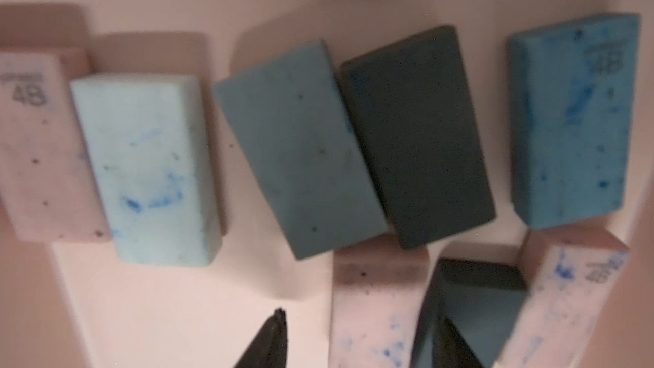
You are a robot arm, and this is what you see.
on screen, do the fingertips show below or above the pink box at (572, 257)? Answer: below
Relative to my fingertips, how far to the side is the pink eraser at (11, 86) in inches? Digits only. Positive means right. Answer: -2.9
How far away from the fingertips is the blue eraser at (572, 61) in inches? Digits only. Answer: 3.2
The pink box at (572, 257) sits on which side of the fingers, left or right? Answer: right
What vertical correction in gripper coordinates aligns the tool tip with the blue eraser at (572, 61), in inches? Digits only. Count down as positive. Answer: -2.7
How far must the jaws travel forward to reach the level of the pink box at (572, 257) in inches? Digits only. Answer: 0.3
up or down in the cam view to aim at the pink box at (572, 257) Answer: up
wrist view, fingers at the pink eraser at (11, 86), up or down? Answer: up
